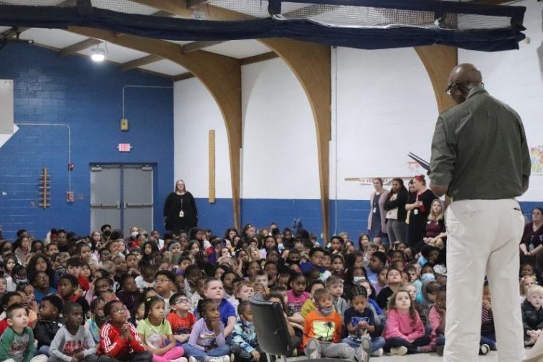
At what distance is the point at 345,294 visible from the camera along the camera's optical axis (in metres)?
8.43

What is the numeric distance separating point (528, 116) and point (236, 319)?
238 inches

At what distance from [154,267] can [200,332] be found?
104 inches

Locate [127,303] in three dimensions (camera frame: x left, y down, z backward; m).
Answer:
(1.35, 1.15, -8.08)

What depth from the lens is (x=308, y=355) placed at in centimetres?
405

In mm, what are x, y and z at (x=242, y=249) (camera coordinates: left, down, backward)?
(385, 914, -11584)

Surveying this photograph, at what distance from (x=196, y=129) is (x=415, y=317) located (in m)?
12.4

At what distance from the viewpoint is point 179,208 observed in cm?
1550

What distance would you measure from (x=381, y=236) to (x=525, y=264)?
448 cm

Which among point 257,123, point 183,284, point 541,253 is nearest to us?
point 183,284

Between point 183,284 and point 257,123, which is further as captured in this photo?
point 257,123

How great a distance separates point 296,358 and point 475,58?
6.80 metres

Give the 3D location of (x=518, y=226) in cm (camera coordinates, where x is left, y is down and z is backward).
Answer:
(-119, 22, -413)

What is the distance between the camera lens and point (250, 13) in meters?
8.66

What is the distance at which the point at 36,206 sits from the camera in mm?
18192

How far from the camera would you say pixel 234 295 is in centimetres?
812

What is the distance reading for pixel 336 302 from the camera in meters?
7.53

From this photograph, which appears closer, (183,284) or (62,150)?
(183,284)

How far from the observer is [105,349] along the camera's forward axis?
658 cm

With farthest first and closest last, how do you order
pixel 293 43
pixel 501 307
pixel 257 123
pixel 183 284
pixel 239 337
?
pixel 257 123
pixel 293 43
pixel 183 284
pixel 239 337
pixel 501 307

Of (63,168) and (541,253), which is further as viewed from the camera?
(63,168)

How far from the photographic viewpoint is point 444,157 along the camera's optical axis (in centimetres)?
408

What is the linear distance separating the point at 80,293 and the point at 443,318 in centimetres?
335
